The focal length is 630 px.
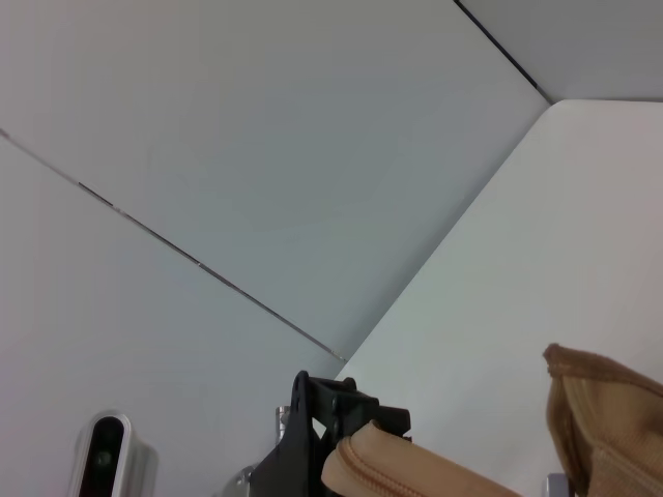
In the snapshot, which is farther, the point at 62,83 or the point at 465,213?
the point at 465,213

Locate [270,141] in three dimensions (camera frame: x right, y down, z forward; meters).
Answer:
(-0.073, -0.118, 0.678)

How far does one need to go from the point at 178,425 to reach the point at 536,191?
0.48 m

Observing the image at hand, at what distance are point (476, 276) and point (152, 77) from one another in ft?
1.26

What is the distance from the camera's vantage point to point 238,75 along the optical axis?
2.128 feet

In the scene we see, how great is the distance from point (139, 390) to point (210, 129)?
302 mm

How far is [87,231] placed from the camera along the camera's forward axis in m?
0.65

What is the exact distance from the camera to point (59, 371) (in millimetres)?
675

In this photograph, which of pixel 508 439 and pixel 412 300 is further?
pixel 412 300

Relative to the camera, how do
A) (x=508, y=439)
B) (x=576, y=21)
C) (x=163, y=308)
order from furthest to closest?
(x=163, y=308) → (x=576, y=21) → (x=508, y=439)

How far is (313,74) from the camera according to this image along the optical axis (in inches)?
26.46

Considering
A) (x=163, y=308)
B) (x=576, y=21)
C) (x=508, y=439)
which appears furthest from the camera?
(x=163, y=308)

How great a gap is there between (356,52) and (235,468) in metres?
0.51

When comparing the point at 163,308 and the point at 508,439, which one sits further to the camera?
the point at 163,308

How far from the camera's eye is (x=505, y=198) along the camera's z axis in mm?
703

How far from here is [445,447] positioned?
21.39 inches

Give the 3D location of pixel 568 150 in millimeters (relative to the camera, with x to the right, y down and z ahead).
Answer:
(242, -105, 666)

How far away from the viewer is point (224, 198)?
680 mm

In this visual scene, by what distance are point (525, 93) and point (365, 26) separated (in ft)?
0.72

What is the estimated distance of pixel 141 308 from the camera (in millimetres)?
685

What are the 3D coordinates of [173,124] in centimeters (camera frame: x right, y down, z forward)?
(-16.8, -12.8, 64.3)

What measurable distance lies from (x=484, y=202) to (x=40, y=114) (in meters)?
0.48

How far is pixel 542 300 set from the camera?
1.828 feet
